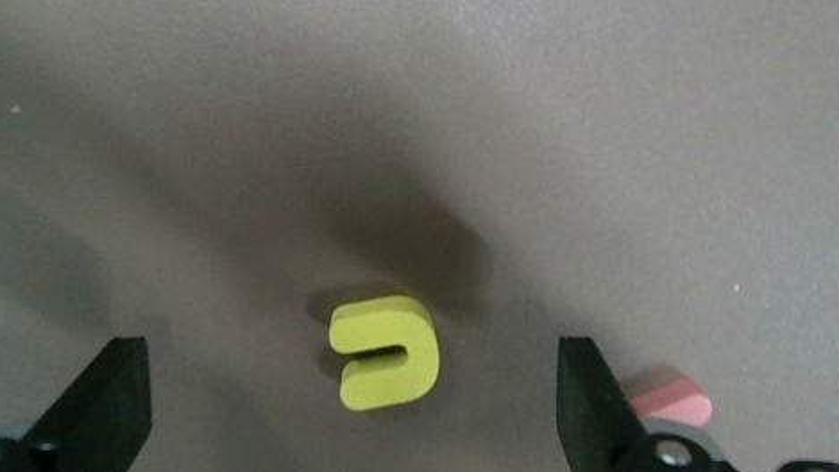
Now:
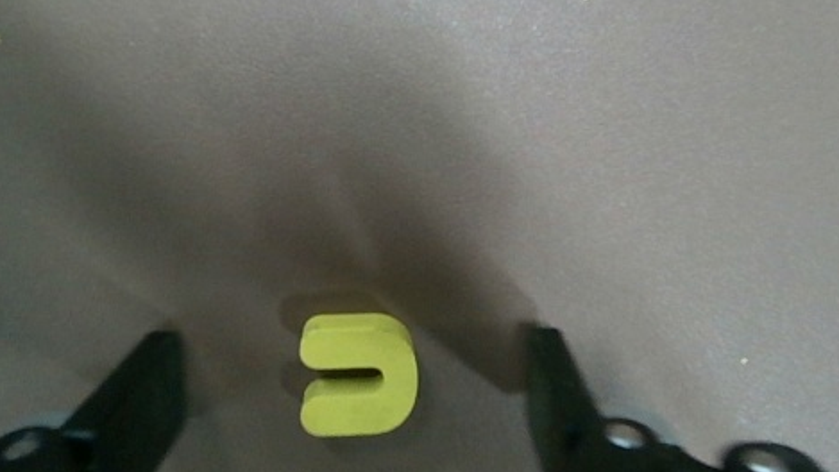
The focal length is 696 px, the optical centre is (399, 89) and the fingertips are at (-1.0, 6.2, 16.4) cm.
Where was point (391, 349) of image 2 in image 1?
[410, 327]
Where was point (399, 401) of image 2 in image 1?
[425, 371]
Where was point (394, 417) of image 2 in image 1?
[422, 385]
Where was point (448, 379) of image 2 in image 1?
[470, 345]
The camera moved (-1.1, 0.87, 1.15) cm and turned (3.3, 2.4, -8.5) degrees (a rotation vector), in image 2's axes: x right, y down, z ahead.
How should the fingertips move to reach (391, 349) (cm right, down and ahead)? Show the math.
Same point in image 1: (410, 327)
Lens distortion: small
Without the rotation = (410, 327) rotated by (-3.3, -2.4, 8.5) degrees = (342, 370)
Parallax in x = 342 - 391 = -49 px
Pixels from centre = 342 - 399 = -57 px
Depth = (focal length * move right - pixels from centre * move ahead) / parallax = (696 * (-1.1) - (-57) * 1.15) / (-49) = (-765.6 - (-65.55)) / (-49) = -700.05 / (-49) = 14.3 cm
Right of the camera = (x - centre x) * depth / focal length = (391 - 399) * 14.3 / 696 = -0.2 cm
Down from the camera = (y - centre y) * depth / focal length = (349 - 89) * 14.3 / 696 = 5.3 cm
Offset = (right, down, depth) - fingertips = (-0.2, 5.3, 14.3) - (-1.0, 6.2, 16.4) = (0.8, -0.9, -2.1) cm
Between the fingers? maybe
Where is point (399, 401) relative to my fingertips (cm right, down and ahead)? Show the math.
Same point in image 1: (425, 371)
Lens distortion: small
Without the rotation = (425, 371) rotated by (-3.3, -2.4, 8.5) degrees = (350, 417)
Parallax in x = 350 - 399 = -49 px
Pixels from centre = 350 - 399 = -49 px
Depth = (focal length * move right - pixels from centre * move ahead) / parallax = (696 * (-1.1) - (-49) * 1.15) / (-49) = (-765.6 - (-56.35)) / (-49) = -709.25 / (-49) = 14.5 cm
Right of the camera = (x - centre x) * depth / focal length = (399 - 399) * 14.5 / 696 = 0.0 cm
Down from the camera = (y - centre y) * depth / focal length = (401 - 89) * 14.5 / 696 = 6.5 cm
Offset = (right, down, depth) - fingertips = (0.0, 6.5, 14.5) - (-1.0, 6.2, 16.4) = (1.0, 0.3, -1.9) cm
Between the fingers? yes
